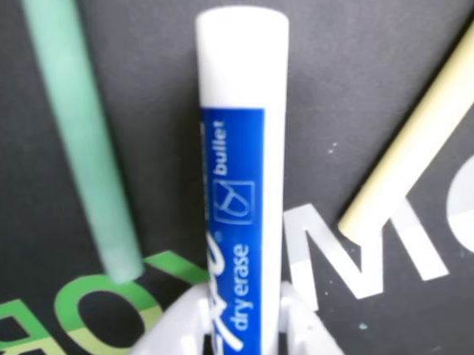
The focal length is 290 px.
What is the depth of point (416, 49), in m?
0.070
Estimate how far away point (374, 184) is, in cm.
7.7
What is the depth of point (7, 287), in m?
0.098
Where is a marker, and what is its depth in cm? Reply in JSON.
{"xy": [242, 39], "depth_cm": 5.2}
